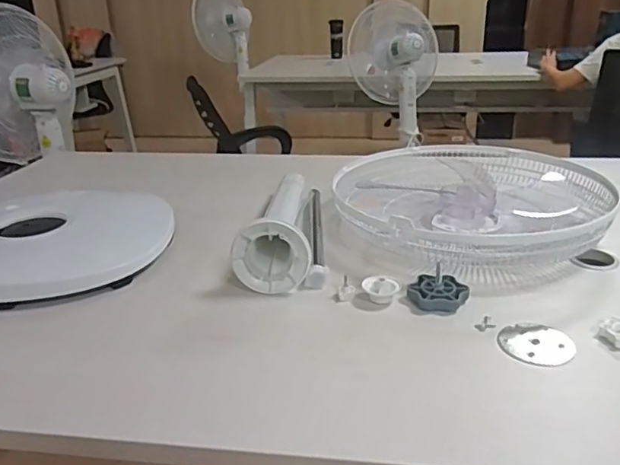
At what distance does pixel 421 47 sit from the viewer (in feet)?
7.901

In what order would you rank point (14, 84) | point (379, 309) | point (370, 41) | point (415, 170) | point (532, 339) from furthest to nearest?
point (370, 41), point (14, 84), point (415, 170), point (379, 309), point (532, 339)

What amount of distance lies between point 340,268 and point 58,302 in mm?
391

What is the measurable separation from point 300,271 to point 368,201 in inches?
11.24

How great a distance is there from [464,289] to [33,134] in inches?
56.48

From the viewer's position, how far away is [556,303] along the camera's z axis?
0.749m

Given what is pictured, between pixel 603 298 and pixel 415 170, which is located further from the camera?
pixel 415 170

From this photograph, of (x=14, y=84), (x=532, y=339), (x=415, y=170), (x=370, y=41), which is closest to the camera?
(x=532, y=339)

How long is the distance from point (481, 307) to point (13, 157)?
4.961 ft

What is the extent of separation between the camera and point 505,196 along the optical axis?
96.9 cm

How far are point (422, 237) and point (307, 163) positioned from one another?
19.26 inches

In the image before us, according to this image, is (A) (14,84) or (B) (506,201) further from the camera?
(A) (14,84)

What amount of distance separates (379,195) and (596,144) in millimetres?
1702

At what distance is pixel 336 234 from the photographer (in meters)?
0.975

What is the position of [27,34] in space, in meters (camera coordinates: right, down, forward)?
(-0.806, -0.565, 1.636)

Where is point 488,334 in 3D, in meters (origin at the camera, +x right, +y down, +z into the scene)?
(0.214, 0.122, 0.686)

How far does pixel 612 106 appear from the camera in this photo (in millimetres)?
2290

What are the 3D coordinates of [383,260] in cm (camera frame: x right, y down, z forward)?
(11.2, 4.3, 86.9)

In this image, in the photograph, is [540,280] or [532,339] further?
[540,280]

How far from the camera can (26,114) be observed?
5.459 ft

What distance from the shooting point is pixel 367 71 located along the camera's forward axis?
8.527ft

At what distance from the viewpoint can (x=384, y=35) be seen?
101.56 inches

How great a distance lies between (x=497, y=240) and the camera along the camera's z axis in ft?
2.642
